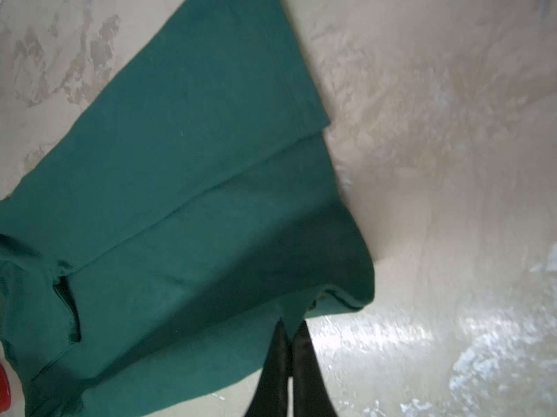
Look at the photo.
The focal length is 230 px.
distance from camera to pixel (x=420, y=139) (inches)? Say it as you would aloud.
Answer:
Five inches
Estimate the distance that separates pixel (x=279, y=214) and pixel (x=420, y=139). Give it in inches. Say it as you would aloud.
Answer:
Four inches
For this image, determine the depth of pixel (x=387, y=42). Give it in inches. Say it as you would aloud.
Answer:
Six inches
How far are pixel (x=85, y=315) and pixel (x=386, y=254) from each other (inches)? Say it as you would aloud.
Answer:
Fourteen inches
